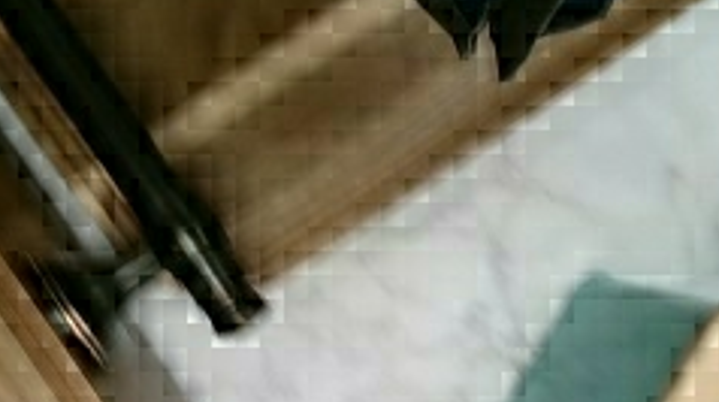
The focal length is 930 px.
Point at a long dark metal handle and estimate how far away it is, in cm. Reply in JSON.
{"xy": [185, 237], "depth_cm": 34.3}
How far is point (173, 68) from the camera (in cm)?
41.6
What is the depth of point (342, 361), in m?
0.420
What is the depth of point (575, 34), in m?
0.407
